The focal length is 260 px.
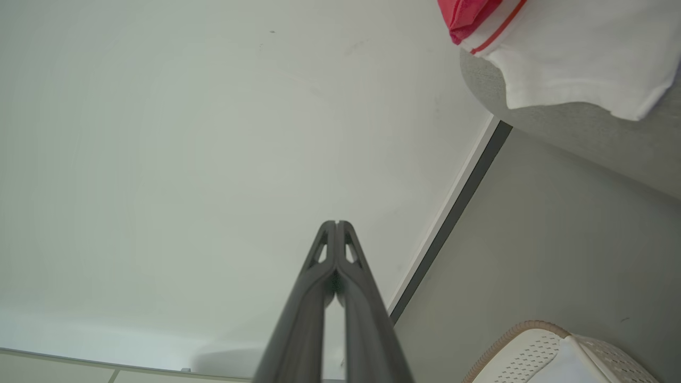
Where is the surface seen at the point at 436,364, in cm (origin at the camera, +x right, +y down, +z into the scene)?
(27.6, 43.5, 72.8)

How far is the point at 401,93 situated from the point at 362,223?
34.4cm

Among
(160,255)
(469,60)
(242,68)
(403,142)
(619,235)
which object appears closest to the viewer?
(469,60)

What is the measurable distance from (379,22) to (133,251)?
0.850 metres

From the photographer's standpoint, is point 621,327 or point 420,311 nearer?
point 621,327

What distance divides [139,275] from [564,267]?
1.067 metres

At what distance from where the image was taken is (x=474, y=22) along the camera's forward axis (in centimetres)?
16.8

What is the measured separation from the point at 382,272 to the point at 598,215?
0.548 m

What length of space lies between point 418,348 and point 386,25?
878 millimetres

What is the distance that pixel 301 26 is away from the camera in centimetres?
48.7

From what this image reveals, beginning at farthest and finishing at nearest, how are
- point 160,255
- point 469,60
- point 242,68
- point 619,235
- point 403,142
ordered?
point 160,255 > point 403,142 > point 242,68 > point 619,235 > point 469,60

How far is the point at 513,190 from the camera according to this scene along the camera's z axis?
59.0 cm

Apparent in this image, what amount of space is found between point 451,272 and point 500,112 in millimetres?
533

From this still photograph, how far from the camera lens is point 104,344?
929mm

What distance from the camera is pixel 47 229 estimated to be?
660 mm

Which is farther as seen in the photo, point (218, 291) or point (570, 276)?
point (218, 291)

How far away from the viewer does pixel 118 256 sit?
0.729 m

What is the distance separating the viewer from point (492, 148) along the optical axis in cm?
63.3

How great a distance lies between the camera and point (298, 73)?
1.736 ft

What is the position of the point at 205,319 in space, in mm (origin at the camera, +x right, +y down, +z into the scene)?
(-471, 379, 902)

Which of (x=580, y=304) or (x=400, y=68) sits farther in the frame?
(x=400, y=68)

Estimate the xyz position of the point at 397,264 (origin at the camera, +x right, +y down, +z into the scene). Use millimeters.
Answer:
(182, 167, 824)

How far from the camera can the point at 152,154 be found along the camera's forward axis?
59.1 centimetres
